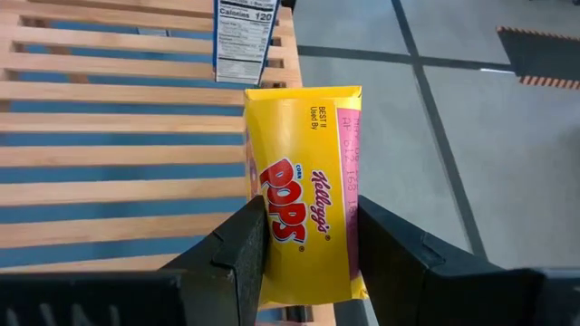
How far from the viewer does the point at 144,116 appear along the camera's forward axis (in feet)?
0.766

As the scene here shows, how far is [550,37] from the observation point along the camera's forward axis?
2315mm

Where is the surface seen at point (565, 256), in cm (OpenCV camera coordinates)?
(147.2, 50.5, 155.6)

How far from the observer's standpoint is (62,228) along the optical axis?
0.194m

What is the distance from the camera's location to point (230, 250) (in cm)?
6.7

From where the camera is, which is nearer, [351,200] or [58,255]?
[351,200]

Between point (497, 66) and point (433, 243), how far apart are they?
2.519 meters

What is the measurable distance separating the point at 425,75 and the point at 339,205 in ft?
6.576

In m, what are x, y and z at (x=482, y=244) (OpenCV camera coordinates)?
(0.978, 0.414, 1.472)

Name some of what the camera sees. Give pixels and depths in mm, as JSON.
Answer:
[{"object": "yellow box", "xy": [303, 189], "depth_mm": 92}]

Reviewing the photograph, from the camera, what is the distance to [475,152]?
1.689 m

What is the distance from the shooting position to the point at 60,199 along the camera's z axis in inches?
7.85

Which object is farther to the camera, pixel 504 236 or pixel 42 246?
pixel 504 236

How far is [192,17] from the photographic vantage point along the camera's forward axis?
282 millimetres

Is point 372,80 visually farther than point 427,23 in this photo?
No

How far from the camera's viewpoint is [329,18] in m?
1.818

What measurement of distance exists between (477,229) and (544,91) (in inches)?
50.93

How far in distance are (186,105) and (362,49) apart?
68.60 inches
